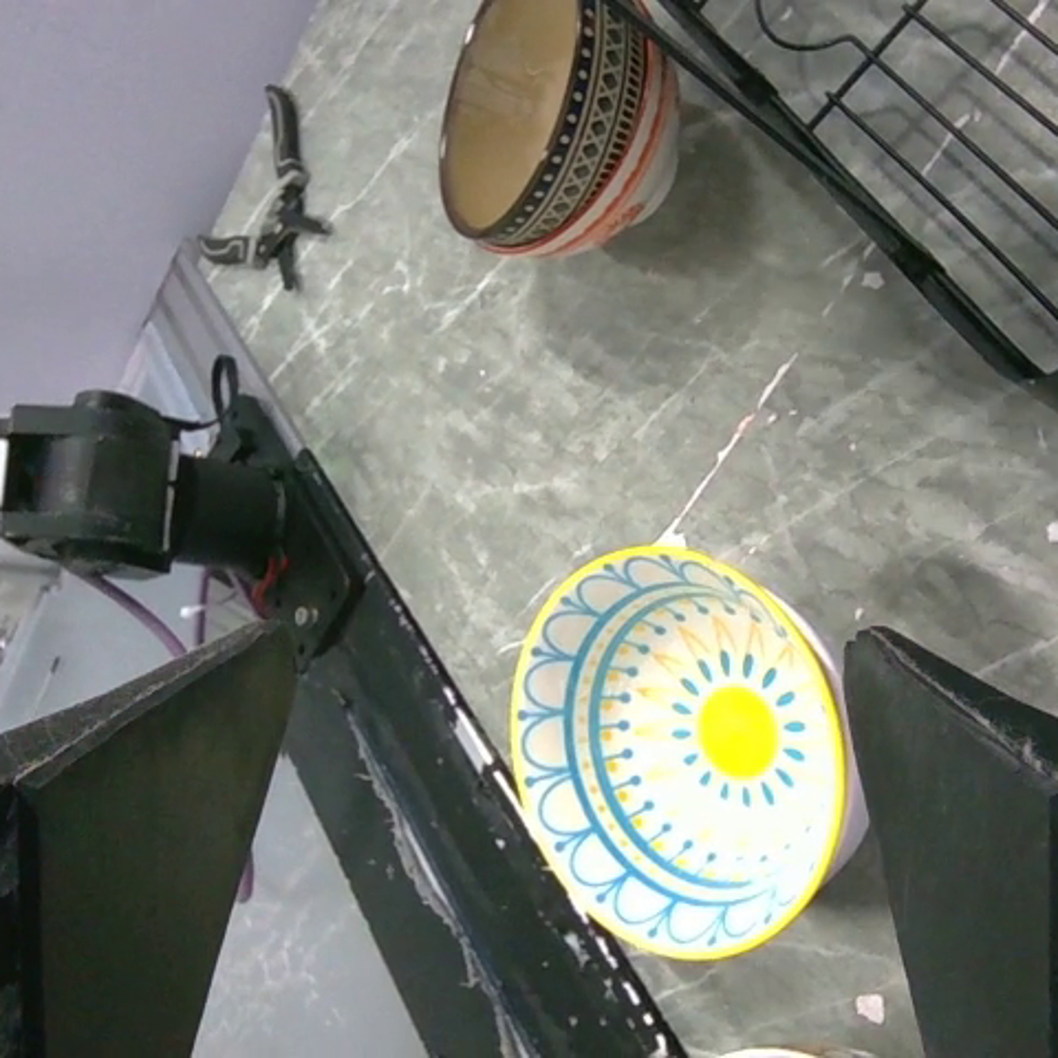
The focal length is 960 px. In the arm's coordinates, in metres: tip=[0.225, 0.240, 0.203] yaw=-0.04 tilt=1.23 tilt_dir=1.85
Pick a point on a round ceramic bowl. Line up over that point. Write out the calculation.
Round ceramic bowl: pixel (682, 759)
Where the gripper would land: (1015, 697)
Gap right in the picture ~ -0.104 m
Gap up in the picture ~ -0.018 m
Picture right, in the arm's axes = (cos(yaw), sin(yaw)) = (cos(-0.04), sin(-0.04)) = (0.999, -0.040)
Picture up, in the arm's axes = (-sin(yaw), cos(yaw)) = (0.040, 0.999)
Move = gap right * picture right + gap up * picture up = -0.104 * (0.999, -0.040) + (-0.018) * (0.040, 0.999) = (-0.105, -0.014) m
Target = tip + move = (0.225, 0.240) + (-0.105, -0.014) = (0.120, 0.226) m
Length of the move = sqrt((-0.105)**2 + (-0.014)**2) = 0.106 m
Lined up to begin with (within 0.02 m)? 0.106 >= 0.02, so no
